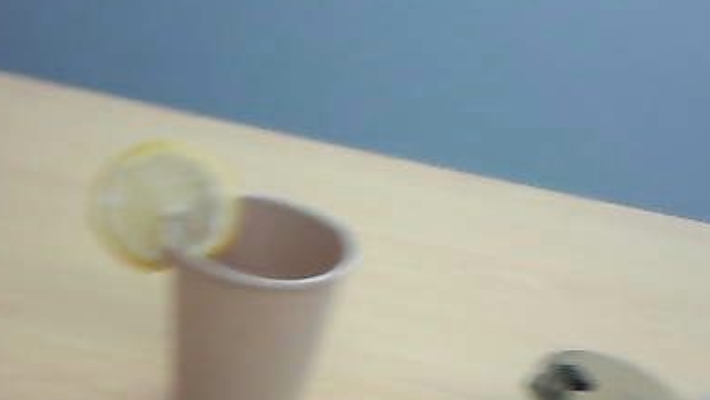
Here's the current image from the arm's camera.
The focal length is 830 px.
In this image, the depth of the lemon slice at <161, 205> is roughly 0.315 m.
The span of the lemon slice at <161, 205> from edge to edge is 0.052 m.
